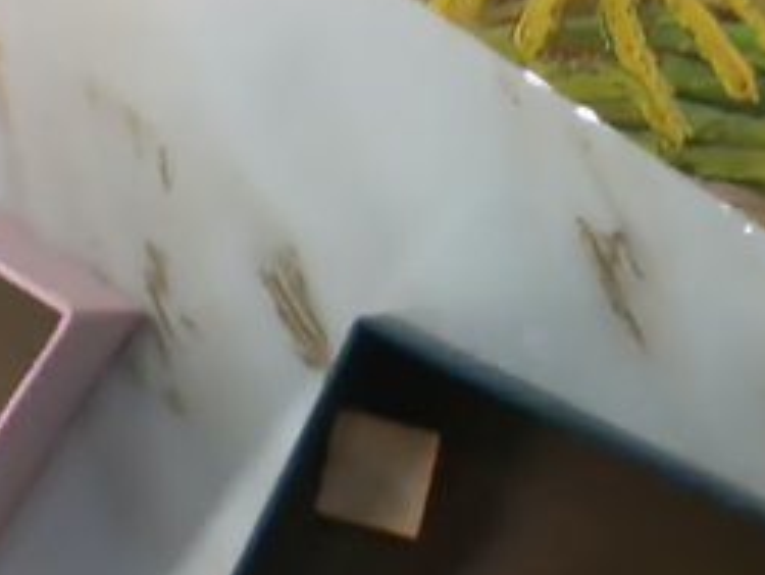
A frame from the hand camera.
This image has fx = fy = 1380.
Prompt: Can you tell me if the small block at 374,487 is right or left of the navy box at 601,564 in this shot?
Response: left

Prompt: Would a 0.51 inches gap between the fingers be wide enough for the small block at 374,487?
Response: no

